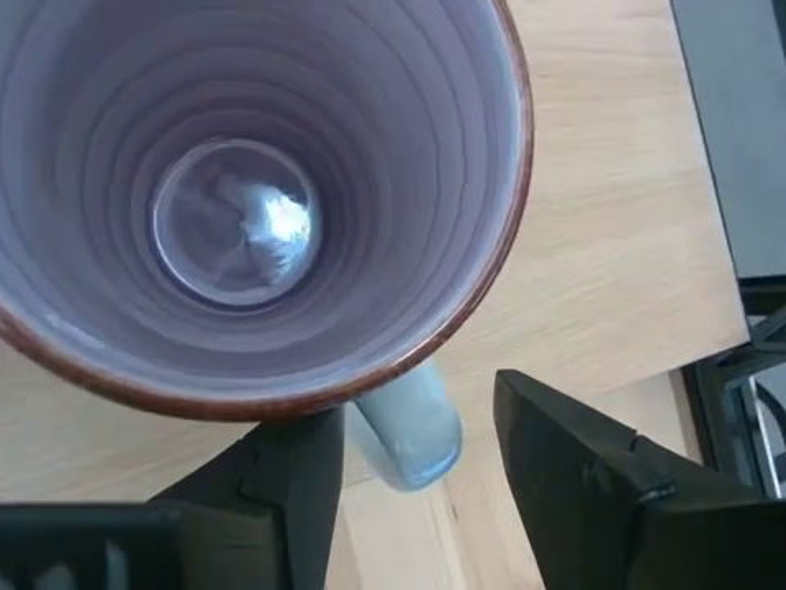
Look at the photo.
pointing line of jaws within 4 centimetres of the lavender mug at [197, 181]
No.

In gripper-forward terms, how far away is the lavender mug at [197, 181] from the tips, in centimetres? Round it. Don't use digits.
Four centimetres.

